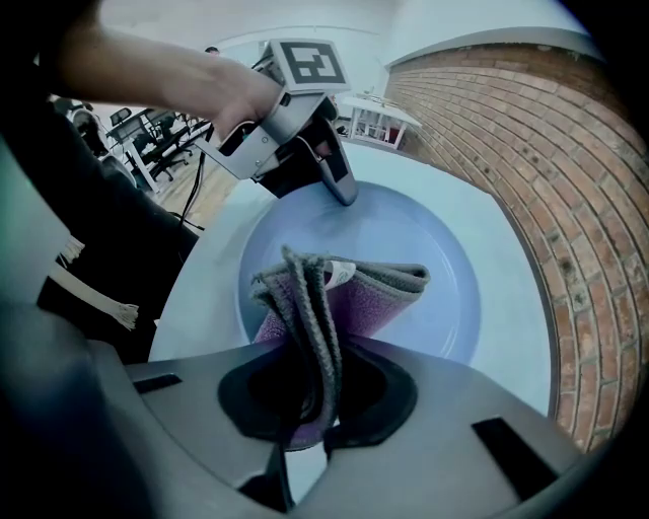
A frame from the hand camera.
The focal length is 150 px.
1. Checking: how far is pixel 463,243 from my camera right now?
0.205 m
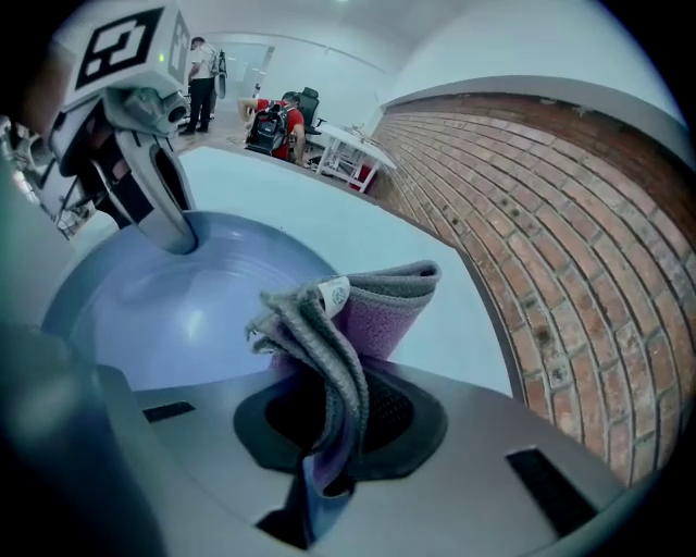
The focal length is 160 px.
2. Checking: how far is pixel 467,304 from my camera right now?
0.279 m
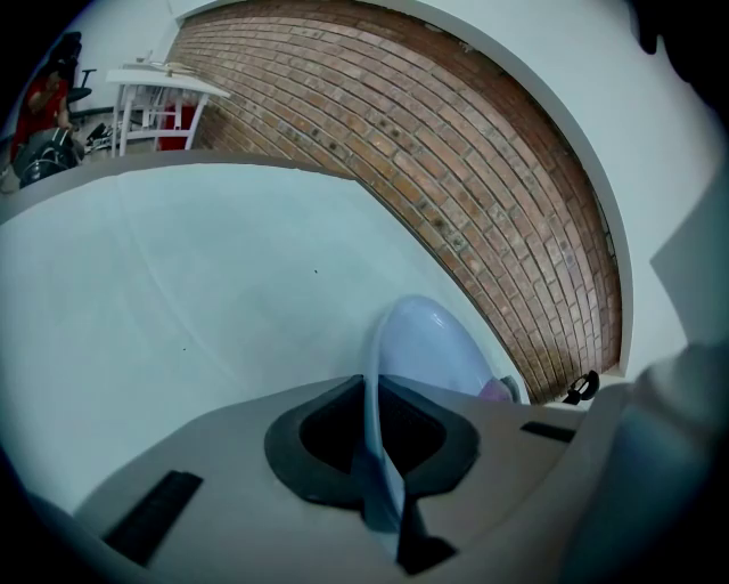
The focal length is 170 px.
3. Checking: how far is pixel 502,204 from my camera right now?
0.459 m
